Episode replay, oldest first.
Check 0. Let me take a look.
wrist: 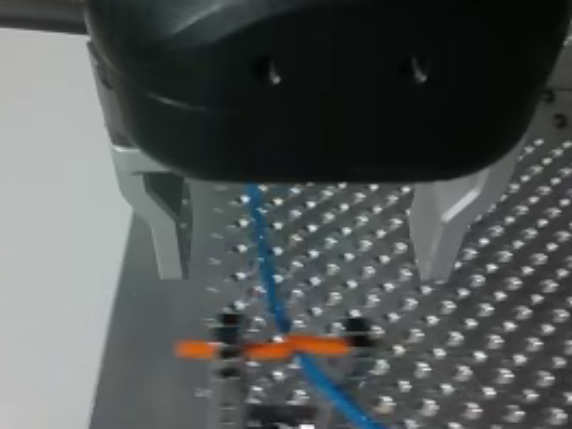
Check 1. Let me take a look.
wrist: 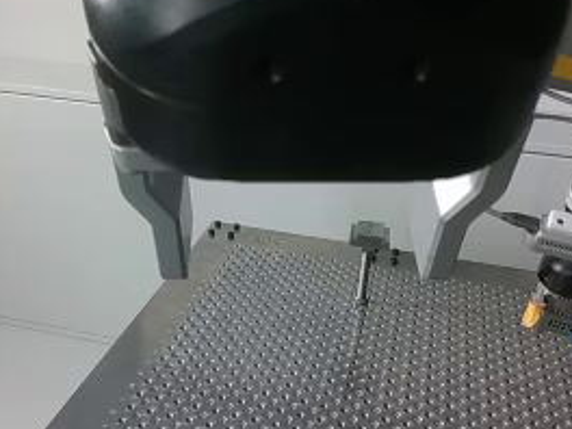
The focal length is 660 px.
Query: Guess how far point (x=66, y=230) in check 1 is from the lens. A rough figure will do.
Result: It's roughly 1656 millimetres from the lens.
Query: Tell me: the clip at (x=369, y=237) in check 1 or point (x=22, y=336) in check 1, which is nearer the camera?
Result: It looks like the clip at (x=369, y=237) in check 1 is nearer.
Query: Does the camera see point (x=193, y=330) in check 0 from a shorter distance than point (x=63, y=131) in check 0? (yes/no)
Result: Yes.
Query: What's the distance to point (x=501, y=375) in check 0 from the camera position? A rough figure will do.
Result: That's 326 millimetres.
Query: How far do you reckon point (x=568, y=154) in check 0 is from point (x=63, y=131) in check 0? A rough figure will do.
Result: About 347 millimetres.
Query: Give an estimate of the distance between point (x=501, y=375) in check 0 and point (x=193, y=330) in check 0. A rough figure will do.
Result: Best guess: 152 millimetres.
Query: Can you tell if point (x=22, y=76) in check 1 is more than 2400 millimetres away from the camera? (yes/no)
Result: No.
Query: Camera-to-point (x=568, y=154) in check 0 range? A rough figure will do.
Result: Its depth is about 457 millimetres.
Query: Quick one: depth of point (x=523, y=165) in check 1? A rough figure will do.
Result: 1340 millimetres, roughly.
